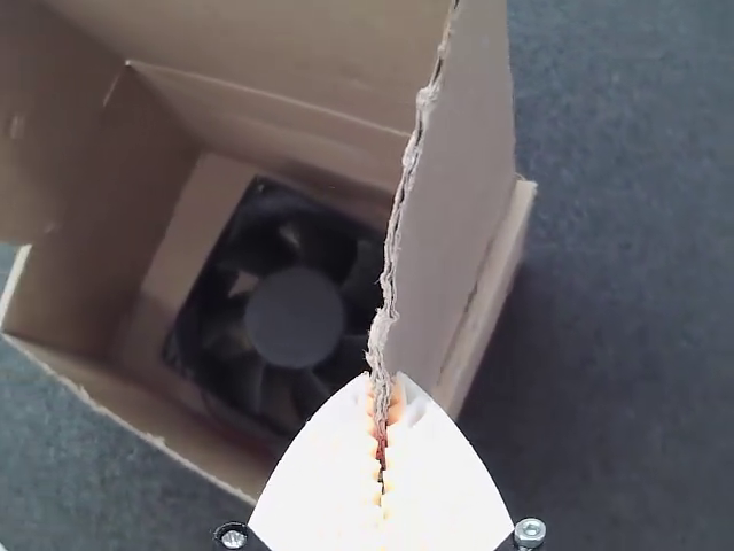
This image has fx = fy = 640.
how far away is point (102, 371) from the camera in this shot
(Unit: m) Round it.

Relative to the camera, point (102, 371) sits at a depth of 0.26 m.

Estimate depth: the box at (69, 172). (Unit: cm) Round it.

The distance between the lens and the box at (69, 172) is 23 cm.

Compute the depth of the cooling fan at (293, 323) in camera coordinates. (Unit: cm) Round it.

The cooling fan at (293, 323) lies at roughly 25 cm from the camera.

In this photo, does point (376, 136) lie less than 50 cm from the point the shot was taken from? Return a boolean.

True

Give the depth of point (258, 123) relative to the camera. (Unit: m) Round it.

Relative to the camera, point (258, 123) sits at a depth of 0.24 m.

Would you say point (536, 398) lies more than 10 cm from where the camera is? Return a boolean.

True

